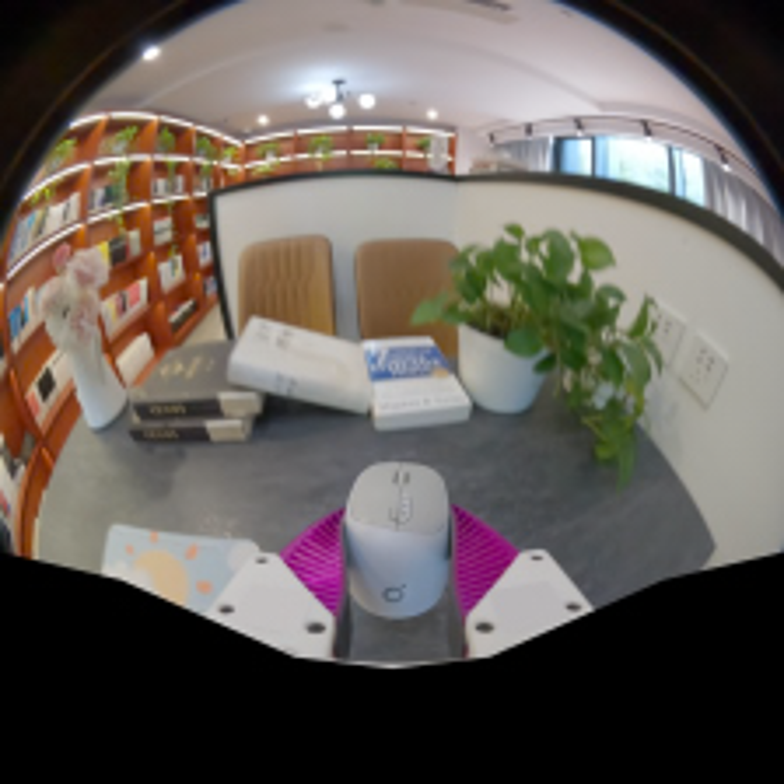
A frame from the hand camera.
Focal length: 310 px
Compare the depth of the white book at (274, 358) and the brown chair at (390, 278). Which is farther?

brown chair

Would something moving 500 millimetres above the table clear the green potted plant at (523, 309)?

yes

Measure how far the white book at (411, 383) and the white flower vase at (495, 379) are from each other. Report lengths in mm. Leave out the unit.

129

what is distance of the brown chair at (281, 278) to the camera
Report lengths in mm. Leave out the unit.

1137

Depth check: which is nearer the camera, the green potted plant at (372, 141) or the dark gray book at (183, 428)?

dark gray book

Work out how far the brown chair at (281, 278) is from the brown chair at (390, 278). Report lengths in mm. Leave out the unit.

479

